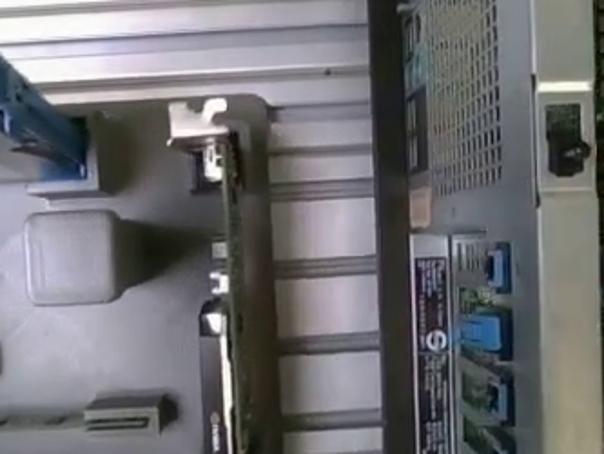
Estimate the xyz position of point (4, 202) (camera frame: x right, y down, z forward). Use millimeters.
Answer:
(-148, -12, 345)

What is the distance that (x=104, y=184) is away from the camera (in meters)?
0.34

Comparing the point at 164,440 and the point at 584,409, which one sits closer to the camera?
the point at 584,409

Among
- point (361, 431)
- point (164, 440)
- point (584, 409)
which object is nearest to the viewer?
point (584, 409)

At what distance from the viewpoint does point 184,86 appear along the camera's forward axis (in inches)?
14.45

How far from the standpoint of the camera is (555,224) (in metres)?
0.20

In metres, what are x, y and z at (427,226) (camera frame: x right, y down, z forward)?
(0.054, 0.000, 0.319)

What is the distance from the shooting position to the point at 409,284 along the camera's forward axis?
35.3 cm

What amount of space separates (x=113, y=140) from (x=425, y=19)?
15.7 centimetres

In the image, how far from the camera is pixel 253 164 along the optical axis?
36.0 cm

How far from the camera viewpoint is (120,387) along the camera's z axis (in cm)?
34.7

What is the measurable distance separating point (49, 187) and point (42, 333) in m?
0.08

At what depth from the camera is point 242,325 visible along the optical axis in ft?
1.01

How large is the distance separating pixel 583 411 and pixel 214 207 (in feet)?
0.67

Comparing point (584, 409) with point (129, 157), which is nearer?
point (584, 409)

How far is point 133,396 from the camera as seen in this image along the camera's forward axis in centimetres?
34.7

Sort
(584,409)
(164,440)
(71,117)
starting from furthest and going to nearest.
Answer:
(164,440), (71,117), (584,409)

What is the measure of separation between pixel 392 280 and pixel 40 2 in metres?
0.23

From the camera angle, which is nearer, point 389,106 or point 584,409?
point 584,409

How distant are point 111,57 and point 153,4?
0.04 metres

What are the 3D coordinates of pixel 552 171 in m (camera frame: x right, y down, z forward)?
(0.068, -0.015, 0.202)

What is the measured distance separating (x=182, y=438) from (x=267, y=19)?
21.7 centimetres

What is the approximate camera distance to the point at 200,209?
35.2 cm
